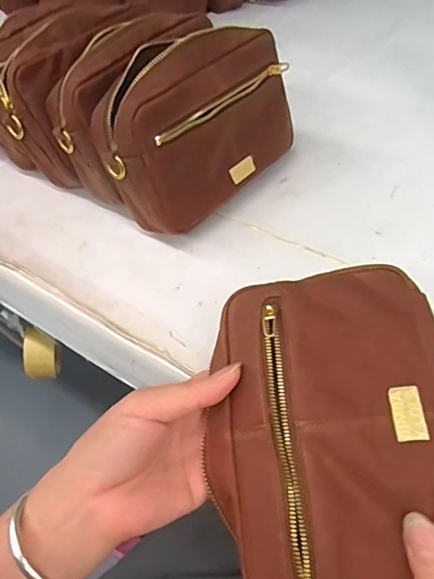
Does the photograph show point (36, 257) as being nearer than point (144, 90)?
No

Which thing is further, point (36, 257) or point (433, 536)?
point (36, 257)

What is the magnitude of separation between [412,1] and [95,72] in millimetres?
622

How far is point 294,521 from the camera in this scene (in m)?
0.23

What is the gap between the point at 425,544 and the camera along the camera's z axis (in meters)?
0.21

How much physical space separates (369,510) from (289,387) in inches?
2.82

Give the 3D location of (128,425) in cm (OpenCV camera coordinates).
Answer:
(-4.8, 7.4, 25.0)

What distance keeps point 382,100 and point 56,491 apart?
53.7 cm

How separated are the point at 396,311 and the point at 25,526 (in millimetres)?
240

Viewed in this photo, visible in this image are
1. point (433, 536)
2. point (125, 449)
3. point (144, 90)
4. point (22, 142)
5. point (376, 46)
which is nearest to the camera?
point (433, 536)

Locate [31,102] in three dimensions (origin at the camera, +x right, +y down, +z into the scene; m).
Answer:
(-0.171, -0.173, 0.421)

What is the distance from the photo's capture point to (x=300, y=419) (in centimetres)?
24.8

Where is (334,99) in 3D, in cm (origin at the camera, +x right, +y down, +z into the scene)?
(14.3, -23.0, 55.4)

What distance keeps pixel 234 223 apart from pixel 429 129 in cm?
26.2

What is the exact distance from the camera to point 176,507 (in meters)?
0.26

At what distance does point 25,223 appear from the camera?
1.517 ft

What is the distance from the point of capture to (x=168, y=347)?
350 mm

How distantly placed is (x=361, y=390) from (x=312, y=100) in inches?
16.40

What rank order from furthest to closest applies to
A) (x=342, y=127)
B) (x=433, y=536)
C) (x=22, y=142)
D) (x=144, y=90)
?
(x=342, y=127)
(x=22, y=142)
(x=144, y=90)
(x=433, y=536)

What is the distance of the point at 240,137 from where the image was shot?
0.41 meters

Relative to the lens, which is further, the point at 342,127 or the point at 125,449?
the point at 342,127

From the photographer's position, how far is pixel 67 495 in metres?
0.25

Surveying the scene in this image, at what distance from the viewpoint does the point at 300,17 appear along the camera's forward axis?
2.427ft
